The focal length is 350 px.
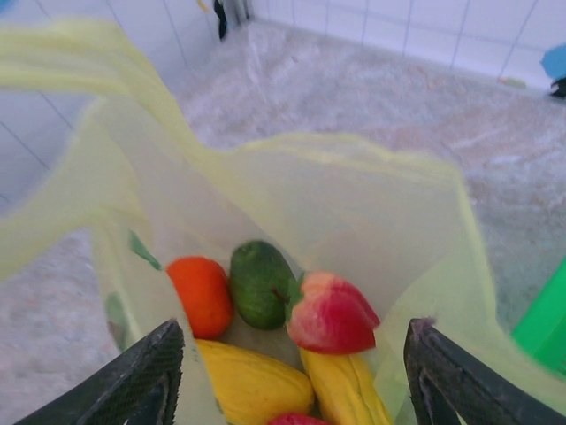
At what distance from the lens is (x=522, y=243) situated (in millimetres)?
337

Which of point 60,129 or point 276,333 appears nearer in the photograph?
point 276,333

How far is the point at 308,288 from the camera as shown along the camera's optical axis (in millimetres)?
248

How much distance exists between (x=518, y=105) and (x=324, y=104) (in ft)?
0.826

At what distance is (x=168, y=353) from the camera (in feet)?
0.279

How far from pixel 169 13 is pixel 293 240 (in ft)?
1.555

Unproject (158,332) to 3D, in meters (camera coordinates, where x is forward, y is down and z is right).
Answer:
(0.083, 0.029, -0.031)

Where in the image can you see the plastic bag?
(354, 204)

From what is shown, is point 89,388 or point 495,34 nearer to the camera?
point 89,388

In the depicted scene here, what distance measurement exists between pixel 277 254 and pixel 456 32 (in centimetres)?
43.0

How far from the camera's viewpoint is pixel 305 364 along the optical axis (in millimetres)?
269

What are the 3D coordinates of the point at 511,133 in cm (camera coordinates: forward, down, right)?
(41.7, -9.7, 27.5)

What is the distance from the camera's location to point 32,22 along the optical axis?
0.439m

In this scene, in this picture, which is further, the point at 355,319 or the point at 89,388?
the point at 355,319

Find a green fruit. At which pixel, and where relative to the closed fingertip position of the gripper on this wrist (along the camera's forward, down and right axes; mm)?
[257, 284], offset (187, 23, -25)

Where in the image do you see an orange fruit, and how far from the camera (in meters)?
(202,294), 0.287 meters

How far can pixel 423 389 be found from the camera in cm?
8.2

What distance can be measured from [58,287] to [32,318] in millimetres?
38

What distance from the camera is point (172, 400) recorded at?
0.285 ft

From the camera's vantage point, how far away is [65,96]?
1.668 ft
